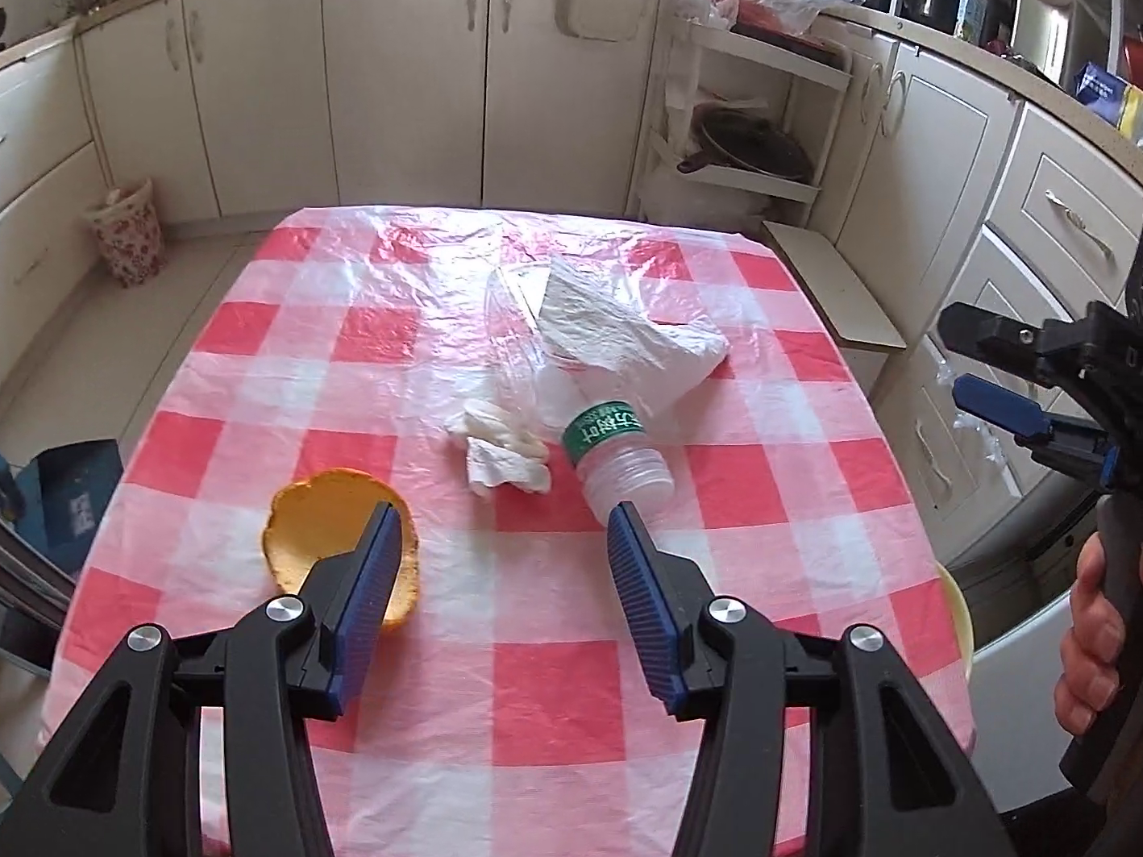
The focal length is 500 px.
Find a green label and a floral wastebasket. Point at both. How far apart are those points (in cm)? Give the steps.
Green label: pixel (600, 422), depth ≈ 22.4 cm
Floral wastebasket: pixel (125, 226), depth ≈ 95.9 cm
Difference in the image plane ≈ 109.9 cm
Depth difference = 95.9 - 22.4 = 73.5 cm
Total distance = √(difference in the image plane² + depth difference²) = √(109.9² + 73.5²) = 132.2 cm
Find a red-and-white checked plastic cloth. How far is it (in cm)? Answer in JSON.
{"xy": [505, 760], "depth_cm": 15.6}
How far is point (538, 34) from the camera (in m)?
0.86
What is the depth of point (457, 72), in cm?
93.4
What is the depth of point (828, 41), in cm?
66.0
